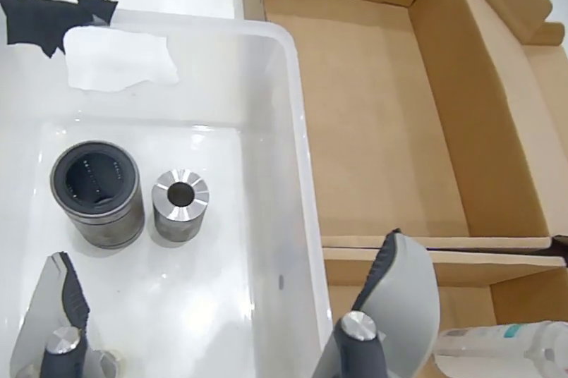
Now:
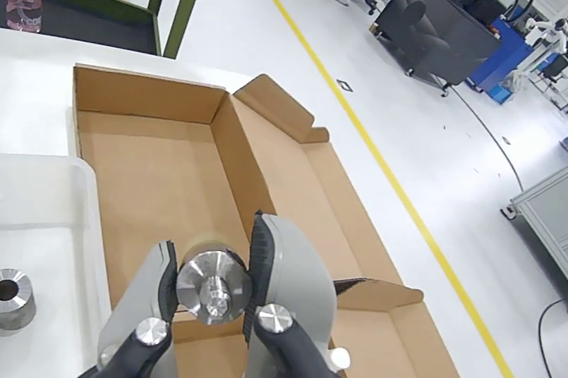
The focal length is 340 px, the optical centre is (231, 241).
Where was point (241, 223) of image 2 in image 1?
[445, 143]
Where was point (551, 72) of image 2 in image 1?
out of view
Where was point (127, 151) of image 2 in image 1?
[305, 38]
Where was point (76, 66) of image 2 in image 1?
out of view
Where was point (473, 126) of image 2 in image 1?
out of view
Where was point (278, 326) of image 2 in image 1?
moved
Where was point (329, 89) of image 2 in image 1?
out of view
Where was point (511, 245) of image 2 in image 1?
out of view
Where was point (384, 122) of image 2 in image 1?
out of view
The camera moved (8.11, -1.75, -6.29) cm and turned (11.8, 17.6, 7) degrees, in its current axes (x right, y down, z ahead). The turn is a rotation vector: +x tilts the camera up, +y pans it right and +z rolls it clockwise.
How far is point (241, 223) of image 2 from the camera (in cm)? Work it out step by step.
In image 1: (445, 143)
Lens distortion: too large to triangulate
Estimated depth ≈ 47.1 cm
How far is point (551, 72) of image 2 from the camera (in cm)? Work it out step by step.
In image 1: out of view, so can't triangulate
Estimated depth ≈ 546.2 cm
